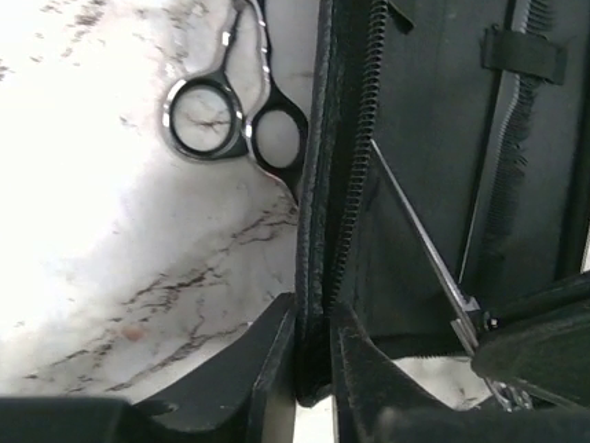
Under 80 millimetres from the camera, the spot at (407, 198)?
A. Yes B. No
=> B
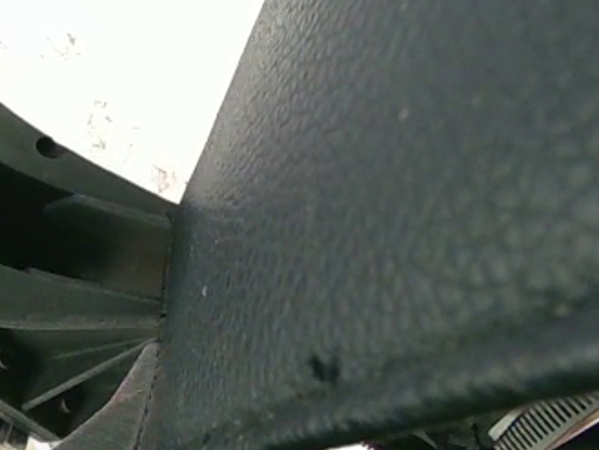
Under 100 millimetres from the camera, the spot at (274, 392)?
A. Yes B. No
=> A
